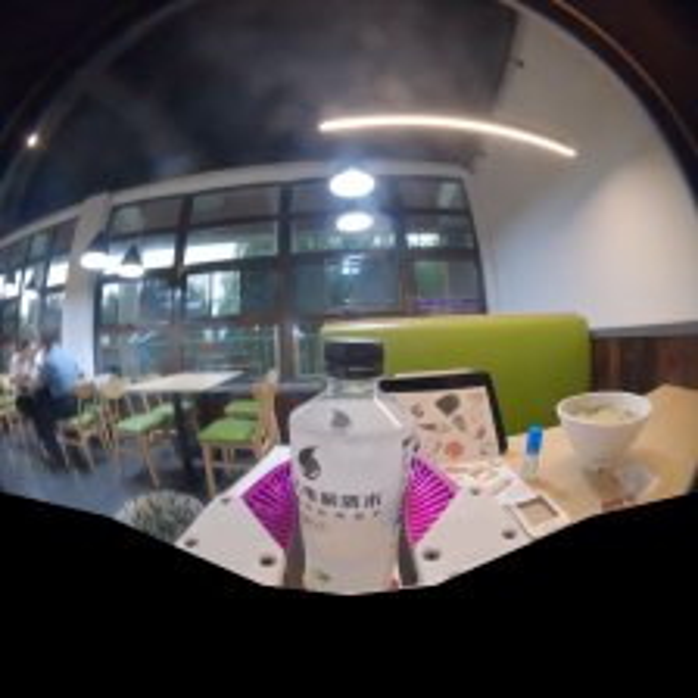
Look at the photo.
Question: In this picture, how far from the camera is point (241, 347)? Use a full sentence.
Answer: The distance from the camera to point (241, 347) comes out to 2.80 m.

Question: What distance separates point (179, 232) from the camera? Use a full sentence.
Answer: The camera is separated from point (179, 232) by 2.94 m.

Question: Does the gap between the lens and the green booth seat at (468, 353) exceed 0.5 m? True or false?
Answer: true

